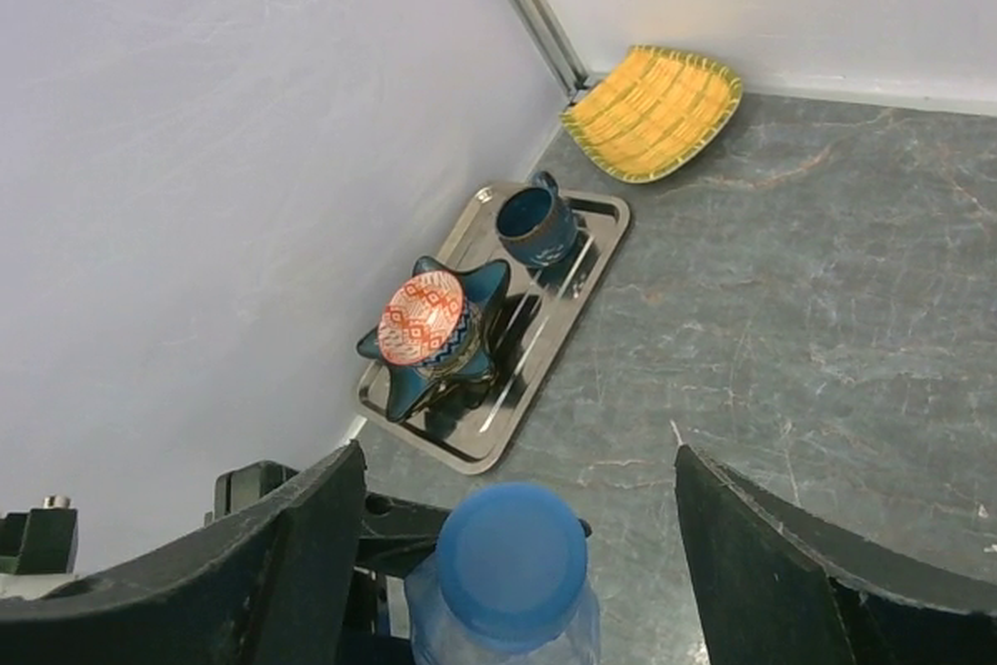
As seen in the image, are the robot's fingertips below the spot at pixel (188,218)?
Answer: yes
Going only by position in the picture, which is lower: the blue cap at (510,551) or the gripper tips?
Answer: the blue cap at (510,551)
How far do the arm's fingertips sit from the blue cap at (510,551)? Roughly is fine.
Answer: 2 cm
